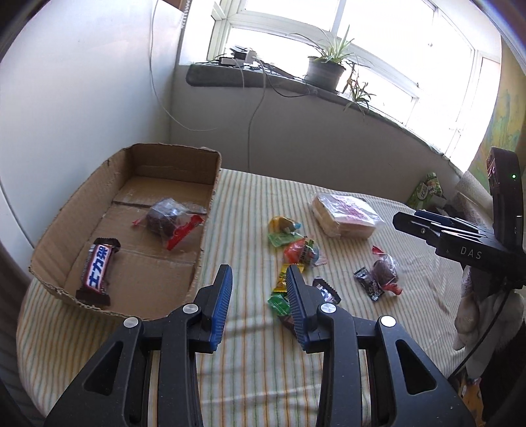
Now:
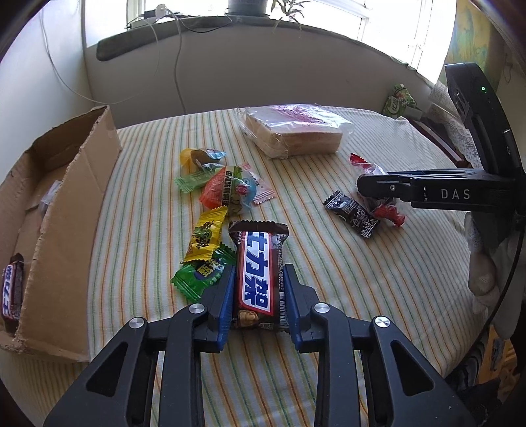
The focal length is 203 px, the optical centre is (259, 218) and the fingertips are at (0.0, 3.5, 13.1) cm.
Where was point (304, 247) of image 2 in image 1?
[339, 297]
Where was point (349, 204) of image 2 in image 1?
[369, 277]
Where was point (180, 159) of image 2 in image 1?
[270, 219]
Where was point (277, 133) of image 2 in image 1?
[337, 222]
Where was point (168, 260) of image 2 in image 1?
[262, 287]
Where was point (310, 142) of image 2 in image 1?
[354, 230]
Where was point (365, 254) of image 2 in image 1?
[371, 309]
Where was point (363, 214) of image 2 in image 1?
[375, 286]
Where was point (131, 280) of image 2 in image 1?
[235, 293]
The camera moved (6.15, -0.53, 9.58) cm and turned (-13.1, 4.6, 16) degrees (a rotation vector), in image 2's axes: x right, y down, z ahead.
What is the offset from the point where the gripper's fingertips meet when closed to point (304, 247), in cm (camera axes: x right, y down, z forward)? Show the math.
Match in image 1: (339, 297)
Lens distortion: too large to triangulate
Depth by eye ≈ 14.5 cm
Right of the camera = (x − centre x) × depth ÷ focal length = (304 − 259) × 14.5 ÷ 203 = 3.2 cm
Down from the camera = (y − centre y) × depth ÷ focal length = (247 − 218) × 14.5 ÷ 203 = 2.1 cm
From the fingertips = (right, down, depth) − fingertips = (3.2, 2.1, 14.5) − (0.0, 3.5, 13.1) = (3.2, -1.4, 1.4) cm
Between the fingers? no
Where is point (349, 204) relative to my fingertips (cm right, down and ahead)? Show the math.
Match in image 1: (369, 277)
Lens distortion: too large to triangulate
Depth by eye ≈ 16.7 cm
Right of the camera ≈ 8.0 cm
Down from the camera ≈ -1.3 cm
From the fingertips = (right, down, depth) − fingertips = (8.0, -1.3, 16.7) − (0.0, 3.5, 13.1) = (8.0, -4.8, 3.6) cm
Between the fingers? no
